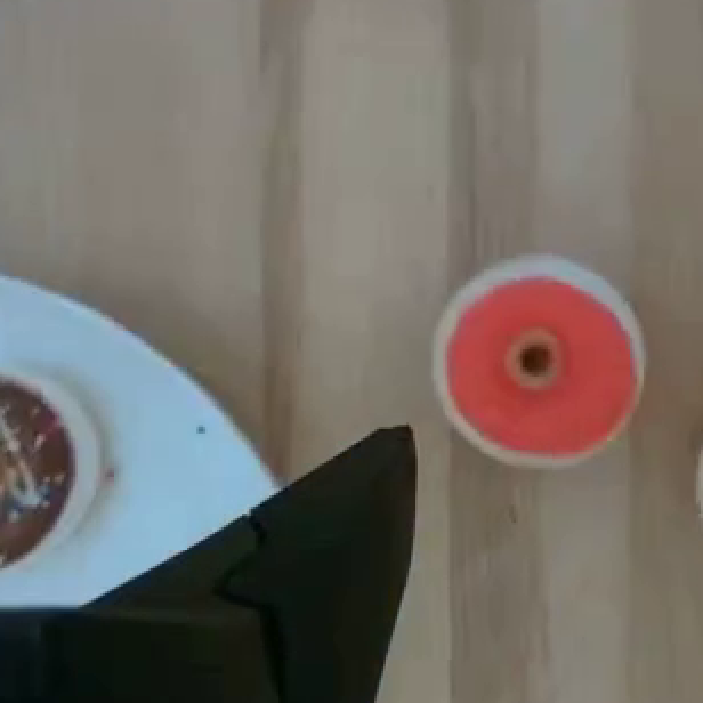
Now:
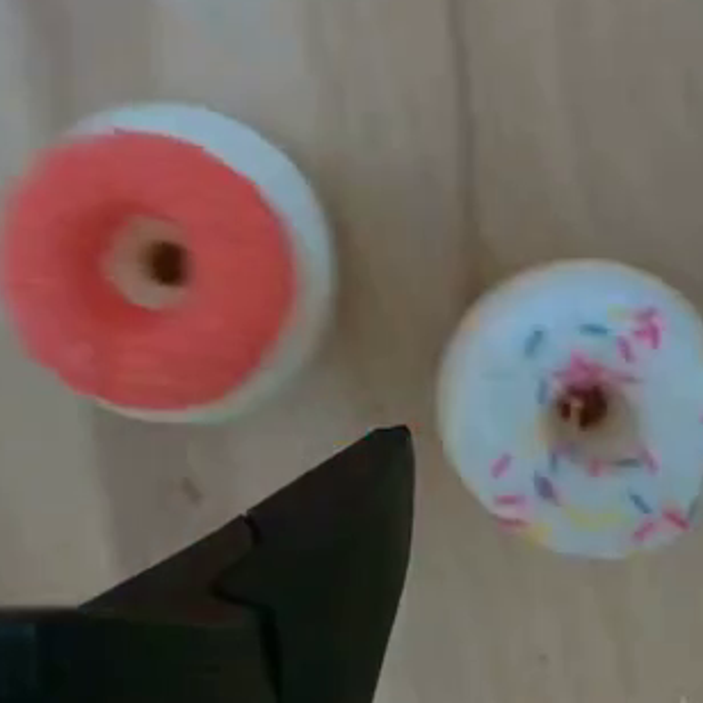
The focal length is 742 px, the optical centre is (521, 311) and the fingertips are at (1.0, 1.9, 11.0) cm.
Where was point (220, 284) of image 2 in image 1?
[590, 372]
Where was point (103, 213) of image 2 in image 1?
[517, 325]
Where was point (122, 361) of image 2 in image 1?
[519, 420]
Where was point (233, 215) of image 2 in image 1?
[602, 331]
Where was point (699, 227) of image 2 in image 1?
out of view
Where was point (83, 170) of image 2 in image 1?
[509, 298]
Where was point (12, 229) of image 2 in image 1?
[459, 331]
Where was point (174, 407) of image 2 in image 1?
[546, 453]
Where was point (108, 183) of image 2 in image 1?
[523, 307]
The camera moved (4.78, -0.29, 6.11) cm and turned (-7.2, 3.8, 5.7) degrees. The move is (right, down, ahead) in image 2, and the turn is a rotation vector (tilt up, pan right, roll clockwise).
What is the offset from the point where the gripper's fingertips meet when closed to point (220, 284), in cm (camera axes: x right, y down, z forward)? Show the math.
Same point in image 1: (590, 372)
Lens distortion: small
With the camera's turn undone = (590, 372) rotated by (7.2, -3.8, -5.7) degrees = (542, 274)
Shift in x = 542 - 220 = 322 px
Pixels from centre = 542 - 521 = 21 px
Depth = (focal length · move right - pixels from centre · move ahead) / shift = (742 · 4.78 - 21 · 6.11) / 322 = (3546.76 - 128.31) / 322 = 3418.45 / 322 = 10.6 cm
Right of the camera = (x - centre x) · depth / focal length = (220 - 521) · 10.6 / 742 = -4.3 cm
Down from the camera = (y - centre y) · depth / focal length = (284 - 311) · 10.6 / 742 = -0.4 cm
Offset = (right, down, depth) - fingertips = (-4.3, -0.4, 10.6) - (1.0, 1.9, 11.0) = (-5.3, -2.3, -0.4) cm
Between the fingers? no
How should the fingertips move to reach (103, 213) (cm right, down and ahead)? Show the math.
Same point in image 1: (517, 325)
Lens distortion: small
With the camera's turn undone = (517, 325) rotated by (7.2, -3.8, -5.7) degrees = (464, 234)
Shift in x = 464 - 103 = 361 px
Pixels from centre = 464 - 521 = -57 px
Depth = (focal length · move right - pixels from centre · move ahead) / shift = (742 · 4.78 - (-57) · 6.11) / 361 = (3546.76 - (-348.27)) / 361 = 3895.03 / 361 = 10.8 cm
Right of the camera = (x - centre x) · depth / focal length = (103 - 521) · 10.8 / 742 = -6.1 cm
Down from the camera = (y - centre y) · depth / focal length = (213 - 311) · 10.8 / 742 = -1.4 cm
Offset = (right, down, depth) - fingertips = (-6.1, -1.4, 10.8) - (1.0, 1.9, 11.0) = (-7.1, -3.3, -0.2) cm
Between the fingers? no
